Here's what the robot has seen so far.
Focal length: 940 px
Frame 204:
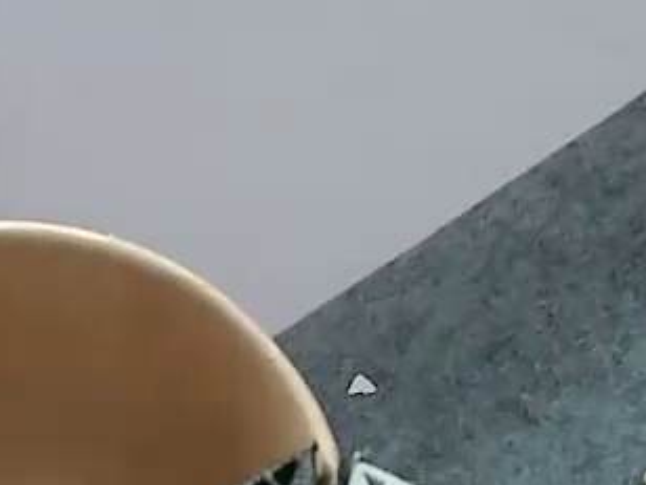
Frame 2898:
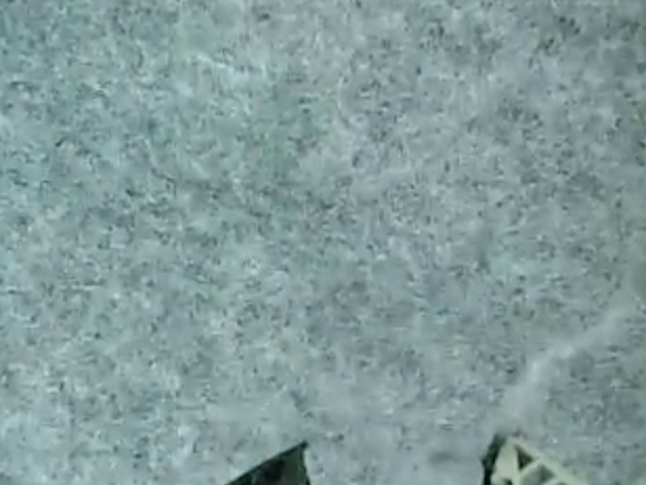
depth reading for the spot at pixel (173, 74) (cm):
17
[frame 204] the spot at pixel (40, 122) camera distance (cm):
33
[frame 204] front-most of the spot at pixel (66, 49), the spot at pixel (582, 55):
spot at pixel (66, 49)
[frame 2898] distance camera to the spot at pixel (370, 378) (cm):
16
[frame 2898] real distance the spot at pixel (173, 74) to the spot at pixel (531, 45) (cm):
6
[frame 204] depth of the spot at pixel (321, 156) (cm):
39
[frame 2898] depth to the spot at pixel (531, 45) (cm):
16
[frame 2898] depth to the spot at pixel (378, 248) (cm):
16
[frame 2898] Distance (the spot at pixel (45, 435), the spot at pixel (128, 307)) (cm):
3
